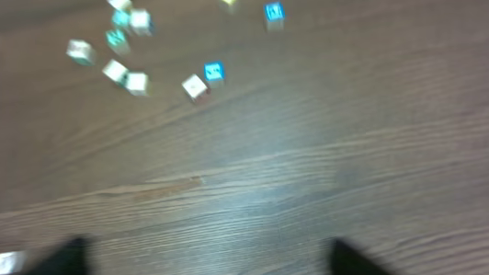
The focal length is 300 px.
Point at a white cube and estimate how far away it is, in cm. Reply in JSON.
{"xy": [81, 51], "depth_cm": 53.7}
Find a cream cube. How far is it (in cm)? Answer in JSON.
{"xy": [115, 71], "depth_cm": 52.0}
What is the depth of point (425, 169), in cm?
44.1
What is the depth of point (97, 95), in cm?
54.9
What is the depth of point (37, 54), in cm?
59.0
